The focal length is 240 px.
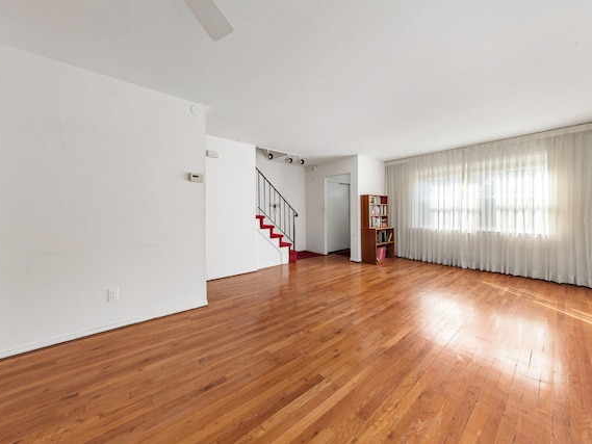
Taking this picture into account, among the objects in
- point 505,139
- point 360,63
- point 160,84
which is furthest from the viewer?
point 505,139

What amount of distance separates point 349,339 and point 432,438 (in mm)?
1059

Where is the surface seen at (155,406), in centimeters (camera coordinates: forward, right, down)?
(157, -90, 119)

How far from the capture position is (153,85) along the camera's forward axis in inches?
108

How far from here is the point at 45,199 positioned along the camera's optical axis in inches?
91.3

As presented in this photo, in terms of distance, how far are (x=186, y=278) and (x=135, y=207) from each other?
1049 millimetres

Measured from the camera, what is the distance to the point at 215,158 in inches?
175

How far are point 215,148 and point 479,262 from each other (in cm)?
576

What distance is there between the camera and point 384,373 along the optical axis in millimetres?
1825

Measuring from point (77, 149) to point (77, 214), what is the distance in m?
0.66

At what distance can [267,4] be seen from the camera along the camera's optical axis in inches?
64.1

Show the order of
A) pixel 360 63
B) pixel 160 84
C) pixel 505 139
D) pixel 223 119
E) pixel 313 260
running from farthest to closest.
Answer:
pixel 313 260
pixel 505 139
pixel 223 119
pixel 160 84
pixel 360 63

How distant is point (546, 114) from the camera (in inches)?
132

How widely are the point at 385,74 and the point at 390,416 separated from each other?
2856mm

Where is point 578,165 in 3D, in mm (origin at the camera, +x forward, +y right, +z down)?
(3758, 4540, -900)

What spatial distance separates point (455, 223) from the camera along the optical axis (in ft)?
17.1

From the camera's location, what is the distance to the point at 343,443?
1.26 meters

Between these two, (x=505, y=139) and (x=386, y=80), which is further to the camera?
(x=505, y=139)

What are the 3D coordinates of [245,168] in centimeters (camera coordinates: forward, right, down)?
(488, -103, -107)

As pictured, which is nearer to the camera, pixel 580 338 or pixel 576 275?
pixel 580 338

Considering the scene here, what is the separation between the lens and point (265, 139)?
4677mm

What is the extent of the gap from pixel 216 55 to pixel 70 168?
1831mm

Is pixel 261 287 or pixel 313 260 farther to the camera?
pixel 313 260
